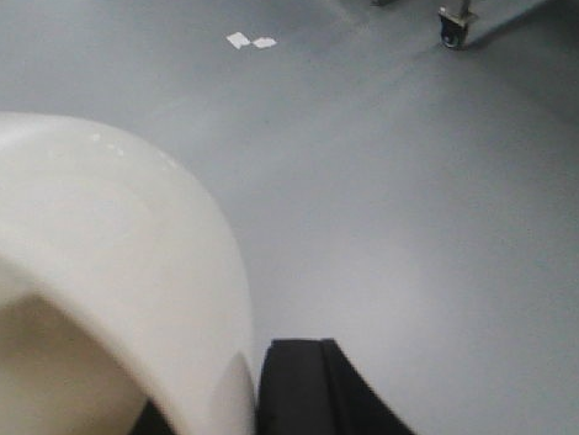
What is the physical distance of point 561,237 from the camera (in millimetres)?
1332

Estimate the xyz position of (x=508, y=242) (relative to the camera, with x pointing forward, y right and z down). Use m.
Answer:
(1.334, 0.462, 0.053)

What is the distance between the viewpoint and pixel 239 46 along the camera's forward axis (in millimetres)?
1801

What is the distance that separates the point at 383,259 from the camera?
132.6cm

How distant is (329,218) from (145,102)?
65.1 centimetres

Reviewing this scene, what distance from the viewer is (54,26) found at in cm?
192.4

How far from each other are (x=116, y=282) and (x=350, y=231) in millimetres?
1249

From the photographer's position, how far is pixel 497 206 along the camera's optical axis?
1391 millimetres

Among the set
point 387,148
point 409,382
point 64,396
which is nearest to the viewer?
point 64,396

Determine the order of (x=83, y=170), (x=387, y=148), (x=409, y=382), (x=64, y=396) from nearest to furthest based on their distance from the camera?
1. (x=83, y=170)
2. (x=64, y=396)
3. (x=409, y=382)
4. (x=387, y=148)

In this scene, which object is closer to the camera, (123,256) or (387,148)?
(123,256)

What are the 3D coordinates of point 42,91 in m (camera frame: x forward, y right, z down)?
(1.740, -0.718, -0.366)

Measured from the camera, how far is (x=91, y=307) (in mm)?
158

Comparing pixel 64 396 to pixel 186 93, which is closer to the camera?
pixel 64 396

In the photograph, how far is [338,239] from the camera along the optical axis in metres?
1.364

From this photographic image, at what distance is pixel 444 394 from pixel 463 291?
8.92 inches

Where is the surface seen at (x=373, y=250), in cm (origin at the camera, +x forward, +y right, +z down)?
(134.0, 18.2, 7.3)

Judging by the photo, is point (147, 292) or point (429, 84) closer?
point (147, 292)

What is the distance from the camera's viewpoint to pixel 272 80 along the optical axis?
169.8 centimetres

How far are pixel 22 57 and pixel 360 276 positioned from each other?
4.165 ft

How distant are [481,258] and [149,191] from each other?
49.07 inches

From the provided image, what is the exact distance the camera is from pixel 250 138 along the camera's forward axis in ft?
5.156

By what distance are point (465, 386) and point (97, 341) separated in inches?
42.71
